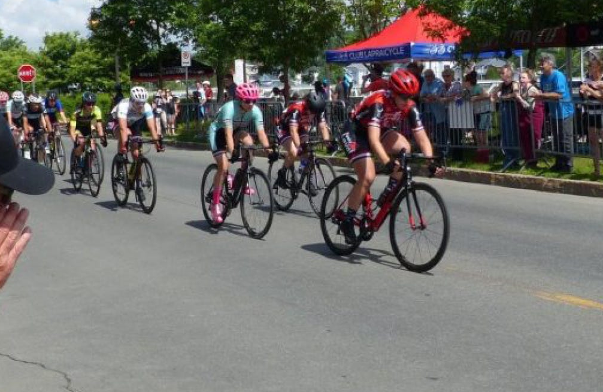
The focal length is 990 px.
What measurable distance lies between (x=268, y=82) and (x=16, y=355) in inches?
2494

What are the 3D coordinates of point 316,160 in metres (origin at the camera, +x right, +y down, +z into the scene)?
(0.21, -0.50, 14.13)

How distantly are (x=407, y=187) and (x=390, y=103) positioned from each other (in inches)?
33.7

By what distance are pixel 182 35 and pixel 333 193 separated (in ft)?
114

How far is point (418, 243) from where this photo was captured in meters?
9.51

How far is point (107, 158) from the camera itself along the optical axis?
2805cm

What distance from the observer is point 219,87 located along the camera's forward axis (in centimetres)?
3786

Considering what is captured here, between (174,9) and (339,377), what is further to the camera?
(174,9)

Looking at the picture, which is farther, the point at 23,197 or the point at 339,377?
the point at 23,197

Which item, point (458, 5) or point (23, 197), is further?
point (458, 5)

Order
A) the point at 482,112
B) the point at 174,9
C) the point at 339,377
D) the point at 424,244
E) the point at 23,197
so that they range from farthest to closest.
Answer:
the point at 174,9 → the point at 482,112 → the point at 23,197 → the point at 424,244 → the point at 339,377

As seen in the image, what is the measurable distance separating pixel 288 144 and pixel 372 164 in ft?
12.1

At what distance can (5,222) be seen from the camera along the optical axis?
2.20 meters

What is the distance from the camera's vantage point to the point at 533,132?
59.0ft

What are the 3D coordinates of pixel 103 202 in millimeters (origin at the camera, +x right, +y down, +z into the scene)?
(-3262, 107, 16169)

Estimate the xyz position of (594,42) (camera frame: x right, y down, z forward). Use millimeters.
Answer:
(6056, -3193, 21067)

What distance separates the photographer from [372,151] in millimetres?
9897

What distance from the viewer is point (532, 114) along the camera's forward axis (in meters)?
17.9

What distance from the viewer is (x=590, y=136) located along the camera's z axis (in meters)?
16.4

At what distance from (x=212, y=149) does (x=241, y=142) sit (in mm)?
435

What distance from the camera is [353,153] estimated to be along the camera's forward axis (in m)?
10.2

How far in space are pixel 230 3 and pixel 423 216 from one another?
24816mm

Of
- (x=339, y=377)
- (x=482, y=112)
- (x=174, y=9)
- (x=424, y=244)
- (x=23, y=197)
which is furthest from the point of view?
(x=174, y=9)
